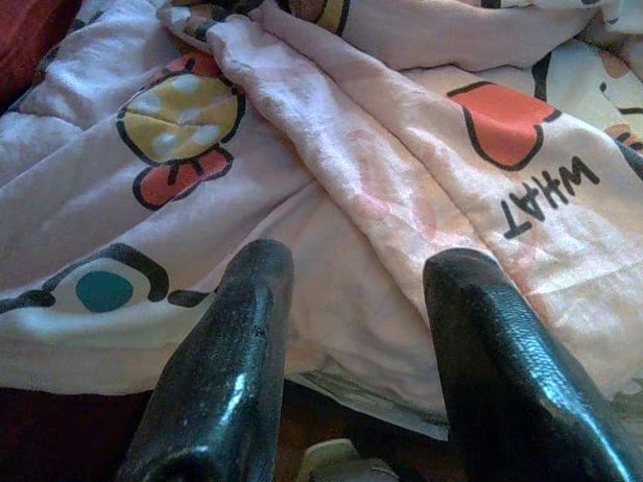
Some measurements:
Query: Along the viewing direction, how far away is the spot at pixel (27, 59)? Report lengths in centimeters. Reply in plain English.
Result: Measured from the camera, the spot at pixel (27, 59) is 33.2 cm away.
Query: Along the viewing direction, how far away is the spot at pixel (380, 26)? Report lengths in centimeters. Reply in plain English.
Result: Measured from the camera, the spot at pixel (380, 26) is 24.0 cm away.
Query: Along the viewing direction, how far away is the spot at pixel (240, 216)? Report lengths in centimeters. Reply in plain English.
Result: Measured from the camera, the spot at pixel (240, 216) is 22.5 cm away.
